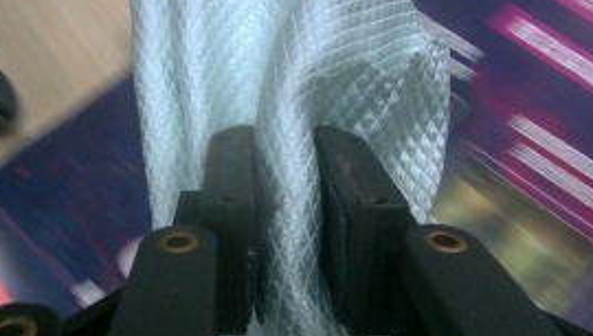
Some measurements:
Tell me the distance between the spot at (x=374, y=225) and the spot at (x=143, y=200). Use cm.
approx. 5.8 cm
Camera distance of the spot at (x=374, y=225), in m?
approx. 0.073 m
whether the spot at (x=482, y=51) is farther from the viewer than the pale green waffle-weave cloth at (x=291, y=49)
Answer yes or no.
yes
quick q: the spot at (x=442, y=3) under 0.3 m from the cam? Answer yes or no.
yes
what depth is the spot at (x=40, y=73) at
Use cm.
approx. 13.2 cm
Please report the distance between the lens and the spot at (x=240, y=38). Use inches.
approx. 3.8 in
